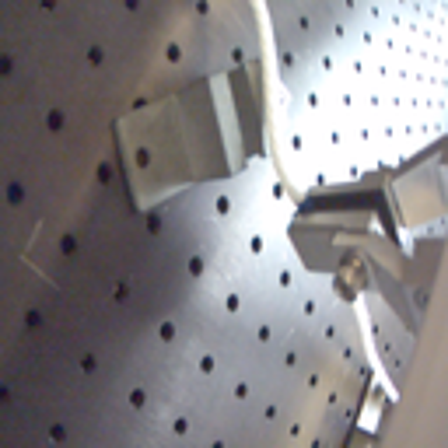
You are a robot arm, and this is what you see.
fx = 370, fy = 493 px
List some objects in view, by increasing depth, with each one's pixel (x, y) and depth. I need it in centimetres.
- white cable: [271, 75]; 13.4 cm
- metal bracket: [204, 131]; 13.7 cm

